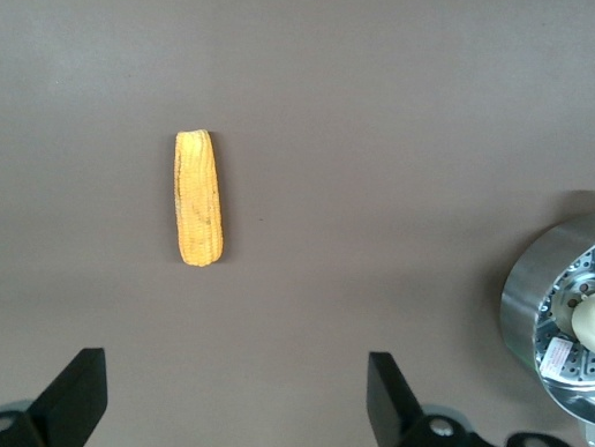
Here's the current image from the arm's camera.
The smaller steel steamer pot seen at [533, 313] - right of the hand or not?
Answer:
yep
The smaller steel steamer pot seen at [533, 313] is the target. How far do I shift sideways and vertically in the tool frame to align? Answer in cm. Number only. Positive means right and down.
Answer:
30.4, 10.4
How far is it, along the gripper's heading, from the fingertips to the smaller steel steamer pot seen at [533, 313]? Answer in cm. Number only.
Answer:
31.3
